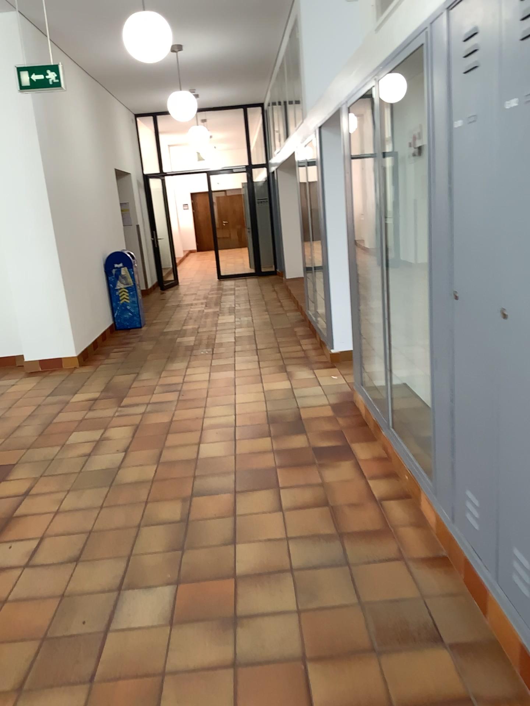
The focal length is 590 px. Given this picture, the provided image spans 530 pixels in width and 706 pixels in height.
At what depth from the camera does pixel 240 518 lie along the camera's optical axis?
302 centimetres

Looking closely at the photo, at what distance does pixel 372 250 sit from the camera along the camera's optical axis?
411 cm

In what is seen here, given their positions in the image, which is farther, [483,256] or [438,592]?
[438,592]

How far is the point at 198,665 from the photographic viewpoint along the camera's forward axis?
2080 millimetres

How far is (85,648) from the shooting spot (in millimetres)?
2201

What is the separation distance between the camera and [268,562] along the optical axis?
2.63m

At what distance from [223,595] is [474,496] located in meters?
1.09

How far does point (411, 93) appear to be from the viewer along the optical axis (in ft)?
11.1

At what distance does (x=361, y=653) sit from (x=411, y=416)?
6.11ft

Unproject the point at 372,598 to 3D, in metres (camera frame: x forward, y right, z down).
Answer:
(2.34, 0.43, 1.01)

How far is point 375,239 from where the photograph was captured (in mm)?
4086

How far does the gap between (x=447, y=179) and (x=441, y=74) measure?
0.37 meters

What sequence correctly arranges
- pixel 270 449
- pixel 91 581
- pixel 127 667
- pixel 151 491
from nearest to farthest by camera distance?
1. pixel 127 667
2. pixel 91 581
3. pixel 151 491
4. pixel 270 449

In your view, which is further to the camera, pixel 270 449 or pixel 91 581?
pixel 270 449

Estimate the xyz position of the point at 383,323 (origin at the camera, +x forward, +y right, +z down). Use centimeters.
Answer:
(441, 90, -17)

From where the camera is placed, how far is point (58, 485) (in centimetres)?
358

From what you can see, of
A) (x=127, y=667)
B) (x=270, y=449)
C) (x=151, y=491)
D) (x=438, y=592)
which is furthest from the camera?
(x=270, y=449)

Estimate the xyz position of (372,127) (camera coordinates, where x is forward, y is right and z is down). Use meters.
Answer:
(3.88, 0.72, -1.44)

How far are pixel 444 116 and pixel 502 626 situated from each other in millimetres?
1801

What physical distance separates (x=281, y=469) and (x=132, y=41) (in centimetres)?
361

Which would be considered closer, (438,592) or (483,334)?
(483,334)

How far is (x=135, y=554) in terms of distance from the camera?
2.78 metres

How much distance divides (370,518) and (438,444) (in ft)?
1.92
